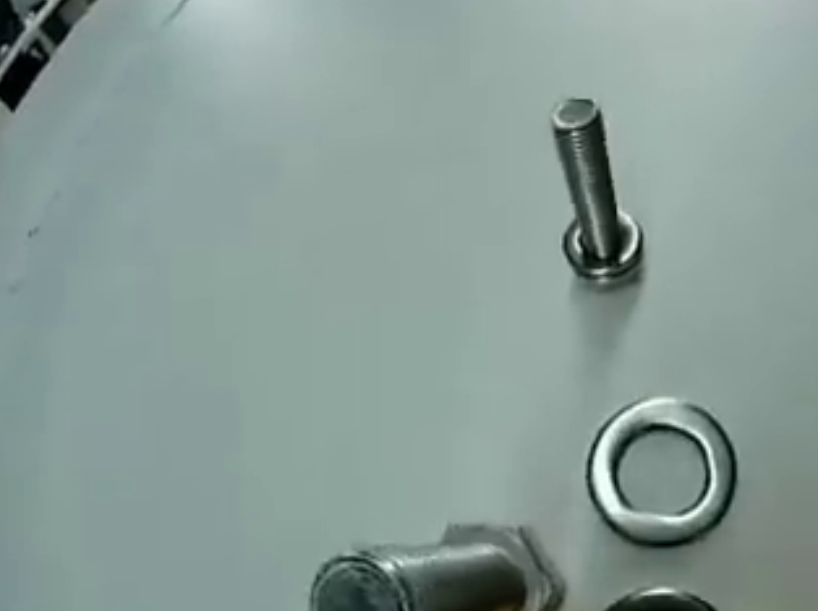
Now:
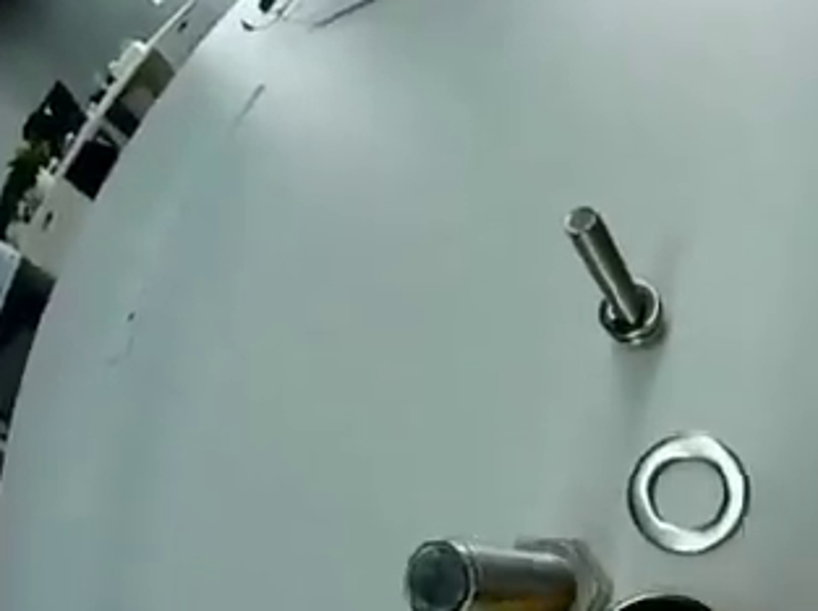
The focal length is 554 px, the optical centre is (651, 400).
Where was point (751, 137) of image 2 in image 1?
[749, 70]
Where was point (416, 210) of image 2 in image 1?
[353, 116]
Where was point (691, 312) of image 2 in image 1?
[672, 253]
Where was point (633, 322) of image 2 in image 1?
[605, 257]
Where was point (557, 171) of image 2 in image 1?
[523, 82]
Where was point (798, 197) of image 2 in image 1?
[800, 140]
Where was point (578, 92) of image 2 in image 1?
[554, 3]
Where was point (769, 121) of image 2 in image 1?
[770, 57]
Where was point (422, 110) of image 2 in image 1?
[372, 12]
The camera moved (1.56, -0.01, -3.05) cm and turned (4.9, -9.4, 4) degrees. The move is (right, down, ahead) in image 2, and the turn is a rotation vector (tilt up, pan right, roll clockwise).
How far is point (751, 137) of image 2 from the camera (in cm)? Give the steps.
In image 1: (749, 70)
Lens distortion: too large to triangulate
Depth by eye ≈ 20.6 cm
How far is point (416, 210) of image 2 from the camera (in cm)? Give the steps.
In image 1: (353, 116)
Lens distortion: too large to triangulate
Depth by eye ≈ 23.6 cm
